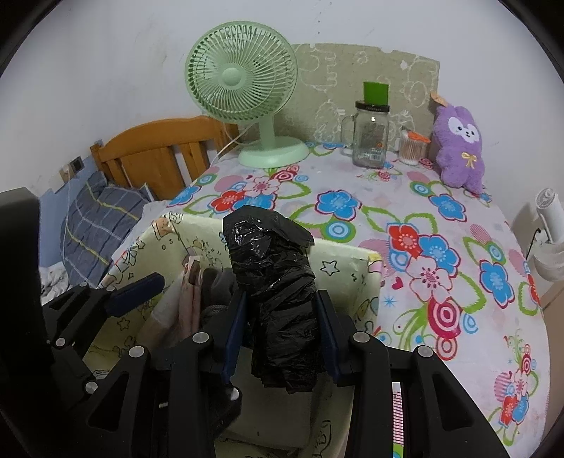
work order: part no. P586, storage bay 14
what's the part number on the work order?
the part number is P586.
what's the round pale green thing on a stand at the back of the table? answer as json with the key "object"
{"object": "fan"}
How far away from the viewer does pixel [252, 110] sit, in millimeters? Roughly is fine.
Depth: 345 mm.
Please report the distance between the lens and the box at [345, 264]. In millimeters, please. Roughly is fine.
It's about 142 mm away.
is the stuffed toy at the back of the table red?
no, it's purple
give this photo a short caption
gripper with crumpled black plastic over an open bin
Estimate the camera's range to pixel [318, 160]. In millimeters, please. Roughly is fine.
Approximately 458 mm.
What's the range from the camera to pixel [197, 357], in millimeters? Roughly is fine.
Approximately 65 mm.
